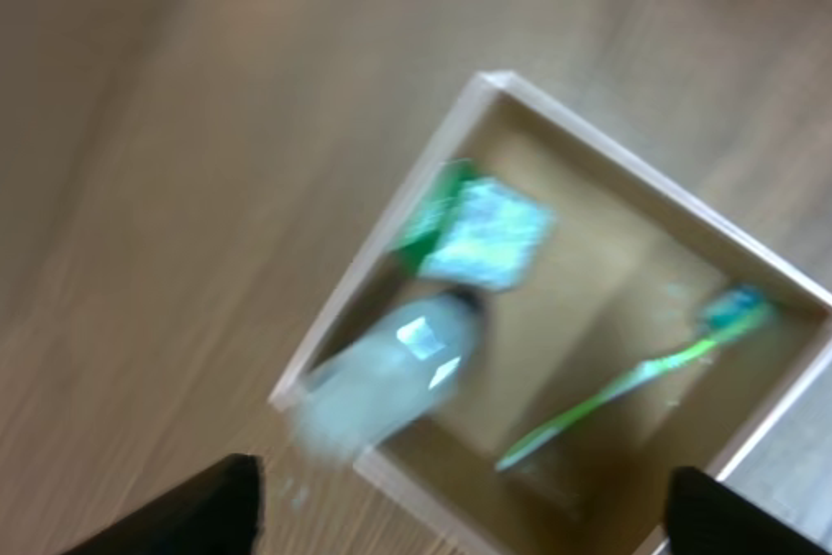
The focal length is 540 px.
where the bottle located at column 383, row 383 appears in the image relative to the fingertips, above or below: above
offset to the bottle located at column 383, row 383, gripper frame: 3.1 cm left, then 5.7 cm down, then 11.1 cm forward
